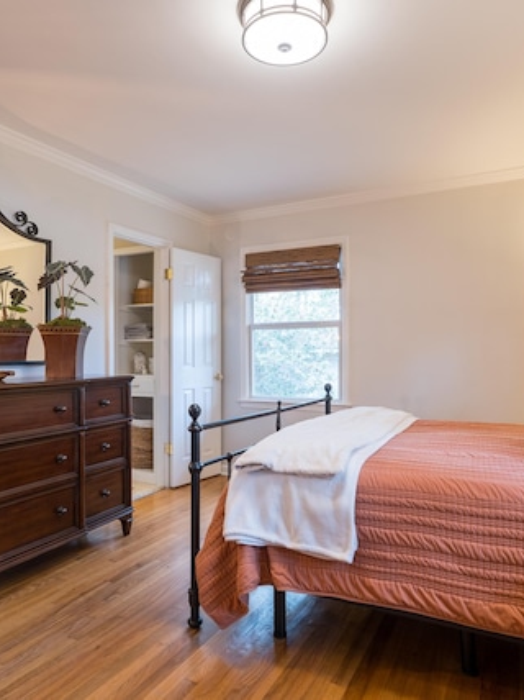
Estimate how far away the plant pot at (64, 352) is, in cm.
281.6
